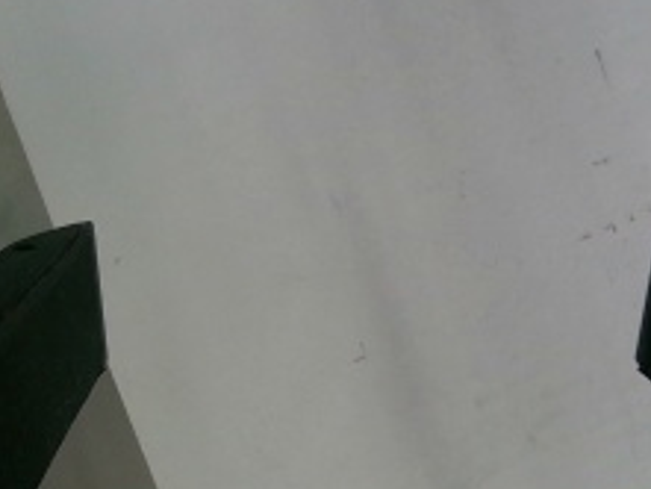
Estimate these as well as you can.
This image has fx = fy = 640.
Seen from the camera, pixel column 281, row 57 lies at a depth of 0.26 m.
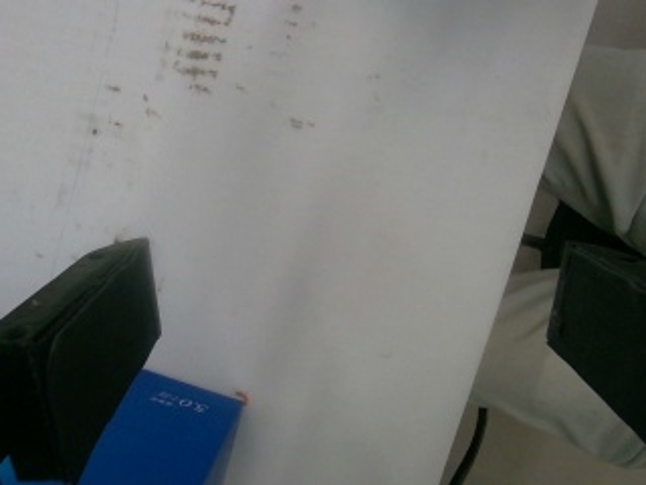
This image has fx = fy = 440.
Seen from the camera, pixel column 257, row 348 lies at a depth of 0.30 m.
